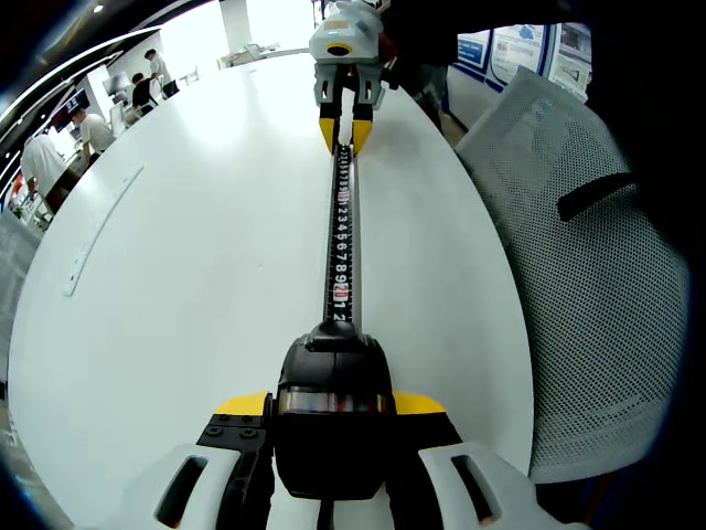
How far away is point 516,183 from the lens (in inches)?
8.50

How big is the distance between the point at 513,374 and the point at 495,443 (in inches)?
2.34

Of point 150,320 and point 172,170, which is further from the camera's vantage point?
point 172,170

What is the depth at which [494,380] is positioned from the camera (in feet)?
0.47

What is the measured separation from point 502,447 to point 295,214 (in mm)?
284

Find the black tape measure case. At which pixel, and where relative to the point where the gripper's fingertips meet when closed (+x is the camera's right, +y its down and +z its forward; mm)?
(332, 413), offset (-6, -16, -49)

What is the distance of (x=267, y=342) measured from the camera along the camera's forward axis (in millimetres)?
163

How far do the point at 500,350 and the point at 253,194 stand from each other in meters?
0.29

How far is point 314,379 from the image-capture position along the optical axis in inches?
2.99

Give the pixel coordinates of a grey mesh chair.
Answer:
[596, 276]

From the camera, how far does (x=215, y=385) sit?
14.5cm

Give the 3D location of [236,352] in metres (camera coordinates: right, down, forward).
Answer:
(-0.078, 0.055, 0.158)

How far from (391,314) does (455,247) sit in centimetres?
9.5

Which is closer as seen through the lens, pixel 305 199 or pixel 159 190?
pixel 305 199

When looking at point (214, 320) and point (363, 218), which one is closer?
point (214, 320)

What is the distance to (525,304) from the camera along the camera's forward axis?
19.7cm

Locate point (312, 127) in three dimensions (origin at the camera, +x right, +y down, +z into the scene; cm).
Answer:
(-4.6, -24.8, 32.2)

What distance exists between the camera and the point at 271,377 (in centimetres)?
15.1

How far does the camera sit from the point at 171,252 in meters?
0.20
